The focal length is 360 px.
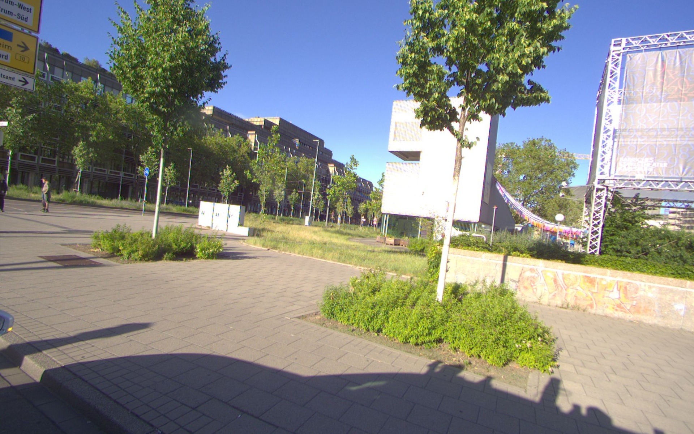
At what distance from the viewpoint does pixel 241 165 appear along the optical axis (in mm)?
78767

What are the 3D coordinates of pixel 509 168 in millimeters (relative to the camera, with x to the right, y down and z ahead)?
(35896, -12410, 79518)

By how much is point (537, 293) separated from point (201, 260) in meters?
7.71

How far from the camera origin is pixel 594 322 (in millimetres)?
6625

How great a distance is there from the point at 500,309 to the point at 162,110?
8.36 metres

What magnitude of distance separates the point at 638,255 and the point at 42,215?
24.9 meters

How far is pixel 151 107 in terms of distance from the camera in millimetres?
8439

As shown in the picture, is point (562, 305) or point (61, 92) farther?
point (61, 92)

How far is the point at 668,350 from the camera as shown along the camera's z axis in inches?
210

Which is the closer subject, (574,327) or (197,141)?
(574,327)

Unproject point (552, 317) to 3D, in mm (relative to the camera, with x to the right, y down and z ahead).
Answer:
(3815, 1635, 6682)

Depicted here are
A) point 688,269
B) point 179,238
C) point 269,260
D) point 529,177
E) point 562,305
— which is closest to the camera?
point 562,305

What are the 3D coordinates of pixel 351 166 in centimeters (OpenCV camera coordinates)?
(29, -614, 3754)

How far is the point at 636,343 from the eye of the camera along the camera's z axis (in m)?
5.49

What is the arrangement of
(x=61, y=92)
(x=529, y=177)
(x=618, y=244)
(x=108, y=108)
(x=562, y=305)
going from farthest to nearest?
(x=529, y=177) > (x=108, y=108) > (x=61, y=92) > (x=618, y=244) > (x=562, y=305)

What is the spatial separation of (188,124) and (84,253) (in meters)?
3.66

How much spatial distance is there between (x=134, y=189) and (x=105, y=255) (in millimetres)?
70999

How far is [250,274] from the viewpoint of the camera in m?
7.42

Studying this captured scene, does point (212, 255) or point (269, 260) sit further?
point (269, 260)

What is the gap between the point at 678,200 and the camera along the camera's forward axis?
15577 millimetres

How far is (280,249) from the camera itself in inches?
471

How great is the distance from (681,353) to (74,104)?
6313cm

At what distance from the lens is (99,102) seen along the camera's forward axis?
51932mm
